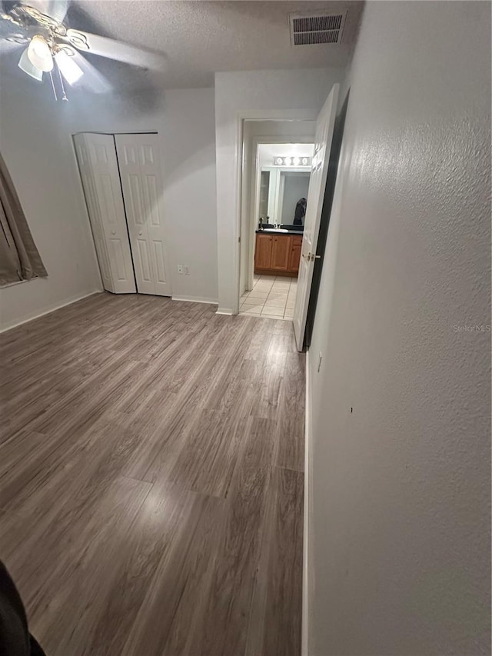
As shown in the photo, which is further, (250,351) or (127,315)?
(127,315)

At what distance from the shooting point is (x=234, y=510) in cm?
122

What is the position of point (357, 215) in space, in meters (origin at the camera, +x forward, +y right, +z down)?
(0.93, 0.41, -0.41)

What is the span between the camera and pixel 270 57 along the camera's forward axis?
2016 millimetres

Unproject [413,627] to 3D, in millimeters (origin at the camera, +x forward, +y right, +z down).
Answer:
(301, 198, 352)

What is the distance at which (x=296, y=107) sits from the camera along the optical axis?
227 cm

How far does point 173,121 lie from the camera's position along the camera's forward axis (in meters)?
2.90

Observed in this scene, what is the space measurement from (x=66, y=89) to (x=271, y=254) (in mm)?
3437

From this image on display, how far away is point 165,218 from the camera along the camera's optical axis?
3342 millimetres

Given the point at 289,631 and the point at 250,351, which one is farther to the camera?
the point at 250,351

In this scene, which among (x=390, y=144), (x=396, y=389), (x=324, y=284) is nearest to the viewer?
(x=396, y=389)

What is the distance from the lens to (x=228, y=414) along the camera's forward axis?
5.82 feet

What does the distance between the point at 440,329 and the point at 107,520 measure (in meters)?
1.49

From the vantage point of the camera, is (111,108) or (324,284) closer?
(324,284)

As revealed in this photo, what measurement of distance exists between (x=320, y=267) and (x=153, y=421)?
1953mm

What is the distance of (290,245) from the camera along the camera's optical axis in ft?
15.4

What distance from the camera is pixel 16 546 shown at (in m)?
1.07

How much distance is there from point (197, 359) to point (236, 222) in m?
1.52

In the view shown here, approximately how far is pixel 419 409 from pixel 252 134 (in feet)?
12.2

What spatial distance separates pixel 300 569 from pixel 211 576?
360mm

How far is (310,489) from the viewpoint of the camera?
124 cm

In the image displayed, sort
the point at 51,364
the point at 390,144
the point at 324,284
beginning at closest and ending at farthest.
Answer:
the point at 390,144 < the point at 324,284 < the point at 51,364

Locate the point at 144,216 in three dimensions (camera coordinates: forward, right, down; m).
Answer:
(3.43, -1.36, -1.50)
